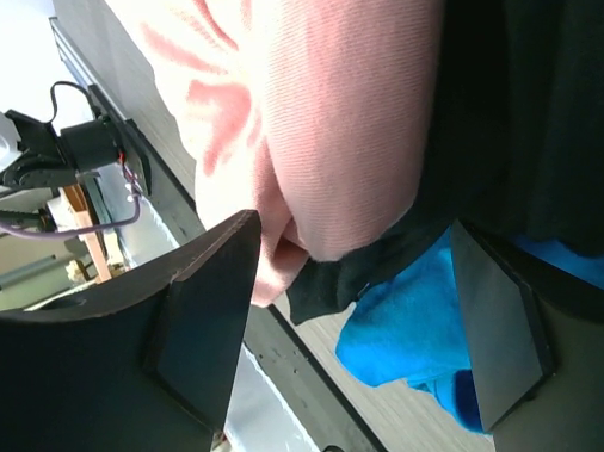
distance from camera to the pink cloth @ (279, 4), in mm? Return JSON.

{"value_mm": 90}

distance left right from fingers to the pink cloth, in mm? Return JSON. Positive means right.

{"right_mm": -13}

